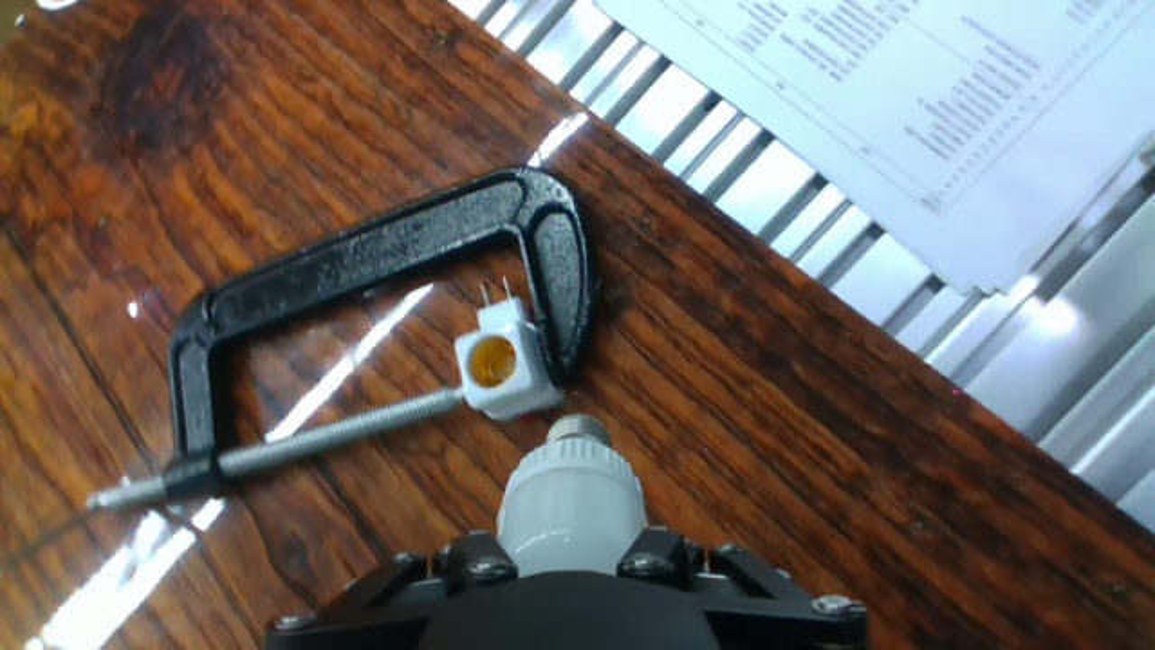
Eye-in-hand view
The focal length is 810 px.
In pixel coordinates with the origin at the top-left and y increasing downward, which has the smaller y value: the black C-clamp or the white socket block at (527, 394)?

the black C-clamp

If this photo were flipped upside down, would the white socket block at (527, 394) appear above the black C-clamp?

yes

